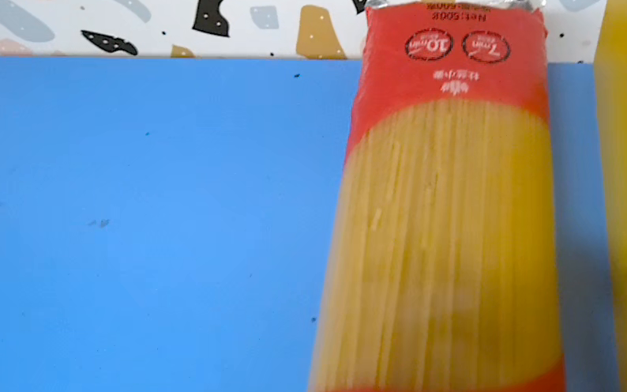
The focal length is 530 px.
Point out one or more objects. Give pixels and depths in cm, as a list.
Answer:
- red-ended pack (440, 245): 17.5 cm

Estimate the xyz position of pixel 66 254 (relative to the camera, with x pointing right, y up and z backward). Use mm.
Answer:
(-105, -25, -250)

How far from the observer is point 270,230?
0.761 ft

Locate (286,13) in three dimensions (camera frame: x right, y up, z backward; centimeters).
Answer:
(-1.7, 12.7, -41.2)

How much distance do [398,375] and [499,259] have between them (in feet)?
0.16

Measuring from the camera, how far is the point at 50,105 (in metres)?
0.32

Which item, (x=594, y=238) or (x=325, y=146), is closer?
(x=594, y=238)

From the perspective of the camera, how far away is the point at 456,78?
8.46 inches

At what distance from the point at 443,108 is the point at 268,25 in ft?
0.82

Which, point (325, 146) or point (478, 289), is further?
point (325, 146)

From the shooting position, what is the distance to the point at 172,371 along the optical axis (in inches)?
8.06

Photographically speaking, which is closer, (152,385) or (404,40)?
(152,385)

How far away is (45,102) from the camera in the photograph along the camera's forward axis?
0.32 metres

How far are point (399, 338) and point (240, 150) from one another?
13.4 cm

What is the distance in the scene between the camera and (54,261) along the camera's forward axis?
24.9 centimetres

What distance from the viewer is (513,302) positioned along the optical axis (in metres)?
0.16

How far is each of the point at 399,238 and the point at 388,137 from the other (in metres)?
0.04

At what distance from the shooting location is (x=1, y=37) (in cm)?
49.6
